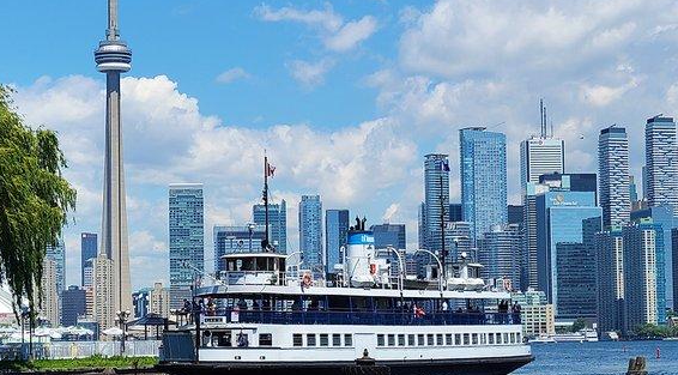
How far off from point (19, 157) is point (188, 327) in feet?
41.7

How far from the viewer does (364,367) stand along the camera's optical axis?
197 ft

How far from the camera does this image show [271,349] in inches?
3012

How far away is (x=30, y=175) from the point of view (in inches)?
2835

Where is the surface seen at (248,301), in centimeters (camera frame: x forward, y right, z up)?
(7763, -467, -587)

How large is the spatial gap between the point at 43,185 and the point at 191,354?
11.4 meters

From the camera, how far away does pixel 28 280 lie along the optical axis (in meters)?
72.1

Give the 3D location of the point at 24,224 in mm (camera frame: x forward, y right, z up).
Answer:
(70479, -14769, -1743)

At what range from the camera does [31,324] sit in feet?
242

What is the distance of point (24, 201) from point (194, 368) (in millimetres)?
12016

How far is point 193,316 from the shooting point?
254ft

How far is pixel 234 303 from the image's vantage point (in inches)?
3058

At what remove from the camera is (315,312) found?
79376 mm

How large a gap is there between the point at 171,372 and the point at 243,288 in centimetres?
563

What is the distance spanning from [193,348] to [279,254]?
7.17 meters

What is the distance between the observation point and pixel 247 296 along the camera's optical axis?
77.4 m

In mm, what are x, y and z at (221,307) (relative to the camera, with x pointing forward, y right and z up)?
(78351, -6149, -6243)

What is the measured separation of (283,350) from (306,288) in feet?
12.4
